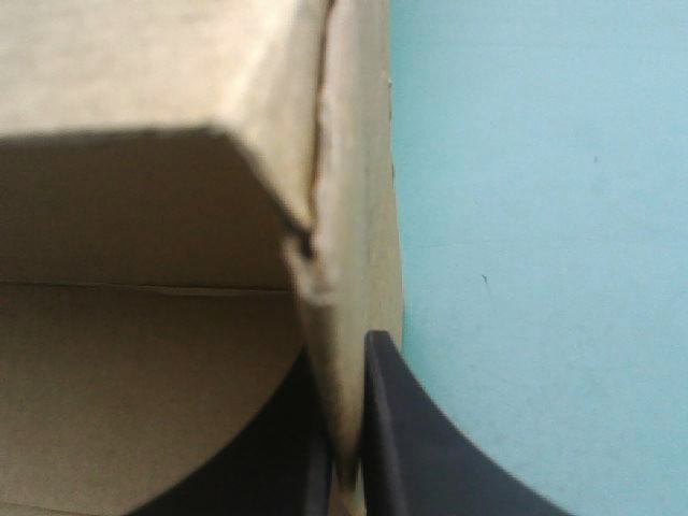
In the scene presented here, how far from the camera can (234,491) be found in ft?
0.207

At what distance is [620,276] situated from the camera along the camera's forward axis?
8.97 inches

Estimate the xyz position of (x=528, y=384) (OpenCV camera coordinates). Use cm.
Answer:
(7.3, 6.0, 21.2)

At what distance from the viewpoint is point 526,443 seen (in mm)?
201

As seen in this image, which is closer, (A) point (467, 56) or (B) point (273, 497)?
(B) point (273, 497)

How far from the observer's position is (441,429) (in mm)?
81

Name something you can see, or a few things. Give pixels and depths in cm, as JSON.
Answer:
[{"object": "plain teal-green cover", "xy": [538, 214], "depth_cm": 25.0}]

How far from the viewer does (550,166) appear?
26.3cm

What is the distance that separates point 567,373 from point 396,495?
17.2cm

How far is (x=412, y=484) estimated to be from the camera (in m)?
0.066

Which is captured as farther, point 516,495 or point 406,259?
point 406,259

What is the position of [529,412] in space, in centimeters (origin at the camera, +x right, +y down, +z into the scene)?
(7.2, 6.9, 20.6)

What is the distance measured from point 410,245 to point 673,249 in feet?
0.367

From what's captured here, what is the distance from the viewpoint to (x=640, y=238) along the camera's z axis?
235mm

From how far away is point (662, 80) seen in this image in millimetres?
279

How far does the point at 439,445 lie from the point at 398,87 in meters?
0.259

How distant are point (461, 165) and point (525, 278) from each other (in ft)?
0.227
